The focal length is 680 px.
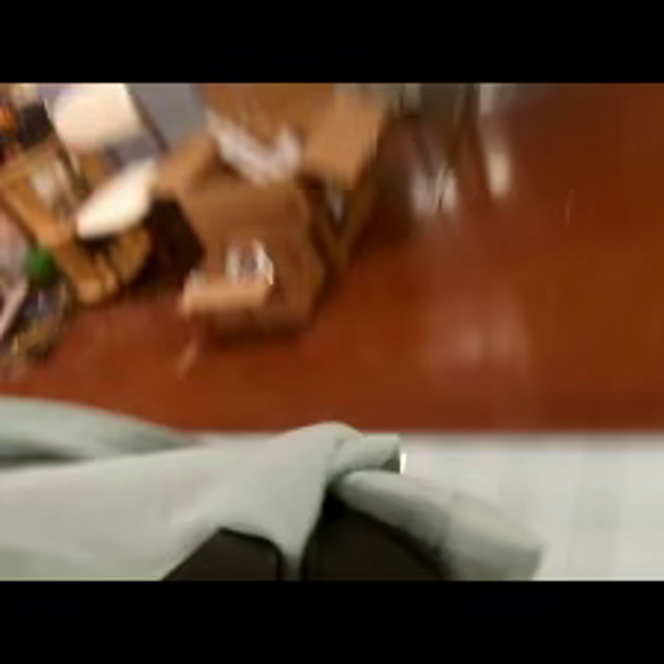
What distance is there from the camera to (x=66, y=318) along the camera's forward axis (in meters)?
1.403

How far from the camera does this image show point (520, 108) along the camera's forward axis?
118.9 cm

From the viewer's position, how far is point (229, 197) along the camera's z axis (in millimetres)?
1080

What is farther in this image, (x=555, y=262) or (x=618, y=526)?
(x=555, y=262)

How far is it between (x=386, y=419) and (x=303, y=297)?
0.334 meters

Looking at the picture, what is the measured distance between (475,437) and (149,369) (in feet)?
1.931

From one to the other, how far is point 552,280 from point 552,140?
34.3 centimetres

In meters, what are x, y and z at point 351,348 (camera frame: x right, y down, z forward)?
(0.087, -0.029, 0.940)

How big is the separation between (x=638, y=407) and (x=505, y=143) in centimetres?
62.1

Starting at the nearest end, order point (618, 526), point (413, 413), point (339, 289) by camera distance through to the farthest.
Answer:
point (618, 526) → point (413, 413) → point (339, 289)

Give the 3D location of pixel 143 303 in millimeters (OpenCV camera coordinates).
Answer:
(-276, -124, 1298)

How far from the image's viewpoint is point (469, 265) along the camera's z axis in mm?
954

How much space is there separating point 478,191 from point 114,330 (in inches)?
27.21

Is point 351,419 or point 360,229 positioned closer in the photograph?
point 351,419

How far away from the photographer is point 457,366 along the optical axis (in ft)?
2.712

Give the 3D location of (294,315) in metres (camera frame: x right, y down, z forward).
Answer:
(0.010, -0.083, 1.058)

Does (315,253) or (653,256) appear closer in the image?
(653,256)

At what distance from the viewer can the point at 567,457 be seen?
0.666 metres

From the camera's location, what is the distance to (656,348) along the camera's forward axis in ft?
2.340

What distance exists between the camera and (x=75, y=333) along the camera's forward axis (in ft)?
4.386

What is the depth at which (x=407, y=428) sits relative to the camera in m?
0.789

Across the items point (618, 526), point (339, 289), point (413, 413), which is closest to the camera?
point (618, 526)

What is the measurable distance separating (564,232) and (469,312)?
17.6 cm
